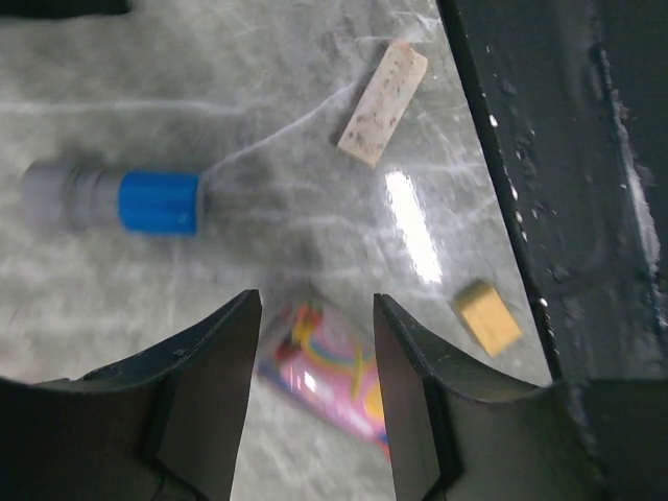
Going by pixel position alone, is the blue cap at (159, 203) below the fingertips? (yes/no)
No
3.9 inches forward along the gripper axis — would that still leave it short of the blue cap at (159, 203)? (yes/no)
No
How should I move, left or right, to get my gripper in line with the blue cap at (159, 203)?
left
